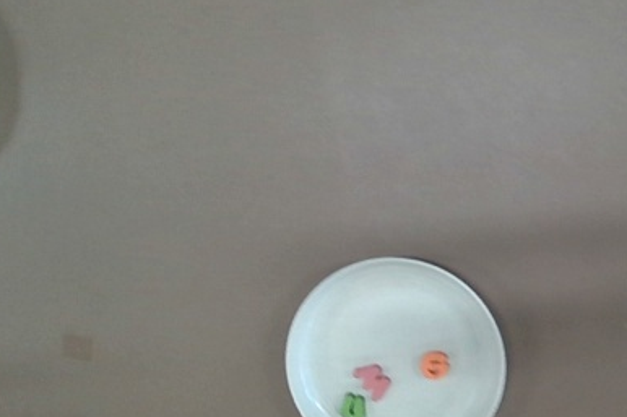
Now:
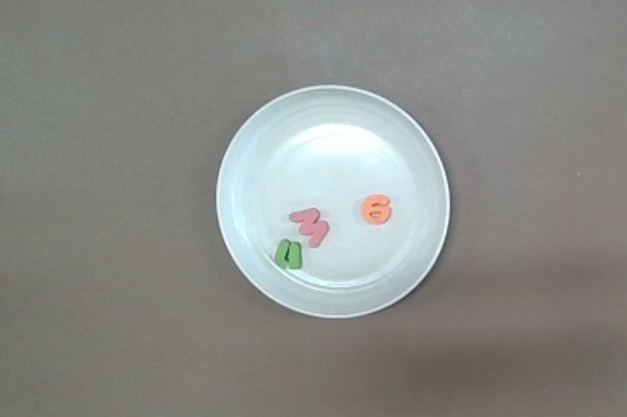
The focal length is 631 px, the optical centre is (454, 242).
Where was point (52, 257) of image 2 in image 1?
[135, 410]
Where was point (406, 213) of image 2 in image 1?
[463, 367]
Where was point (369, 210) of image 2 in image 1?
[427, 365]
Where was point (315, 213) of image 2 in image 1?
[377, 368]
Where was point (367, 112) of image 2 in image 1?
[424, 276]
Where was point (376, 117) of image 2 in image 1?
[432, 281]
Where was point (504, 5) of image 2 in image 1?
[551, 172]
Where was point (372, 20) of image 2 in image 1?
[427, 190]
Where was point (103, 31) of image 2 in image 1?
[178, 207]
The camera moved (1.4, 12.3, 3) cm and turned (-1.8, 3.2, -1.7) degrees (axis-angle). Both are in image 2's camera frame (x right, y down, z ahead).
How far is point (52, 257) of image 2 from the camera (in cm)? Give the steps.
Same point in image 1: (135, 410)
Lens distortion: small
With the camera's turn undone = (135, 410) rotated by (1.8, -3.2, 1.7) degrees = (87, 384)
Disparity in y = 384 − 257 = 127 px
Pixels from centre = 384 − 242 = 142 px
Depth = (focal length × move down − pixels from centre × move ahead) / disparity = (631 × 12.3 − 142 × 3) / 127 = (7761.3 − 426) / 127 = 7335.3 / 127 = 57.8 cm
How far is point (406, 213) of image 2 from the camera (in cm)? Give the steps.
Same point in image 1: (463, 367)
Lens distortion: small
With the camera's turn undone = (463, 367) rotated by (1.8, -3.2, 1.7) degrees = (424, 346)
Disparity in y = 346 − 213 = 133 px
Pixels from centre = 346 − 242 = 104 px
Depth = (focal length × move down − pixels from centre × move ahead) / disparity = (631 × 12.3 − 104 × 3) / 133 = (7761.3 − 312) / 133 = 7449.3 / 133 = 56.0 cm
